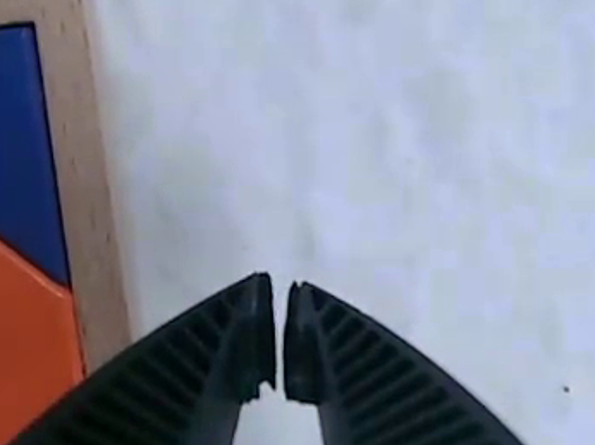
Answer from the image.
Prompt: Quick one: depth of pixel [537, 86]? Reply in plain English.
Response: The camera is 147 millimetres from pixel [537, 86].

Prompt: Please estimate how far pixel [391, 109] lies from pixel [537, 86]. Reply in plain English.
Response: Roughly 28 millimetres in a straight line.

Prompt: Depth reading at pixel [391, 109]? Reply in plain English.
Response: Depth: 149 millimetres.

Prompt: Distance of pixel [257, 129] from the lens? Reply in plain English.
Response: Depth: 150 millimetres.

